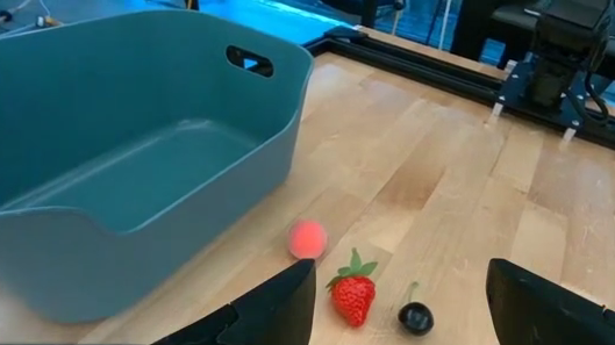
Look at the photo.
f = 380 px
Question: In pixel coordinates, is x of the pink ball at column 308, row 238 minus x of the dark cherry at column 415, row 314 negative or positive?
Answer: negative

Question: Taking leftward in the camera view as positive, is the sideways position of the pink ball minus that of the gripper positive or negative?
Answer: positive

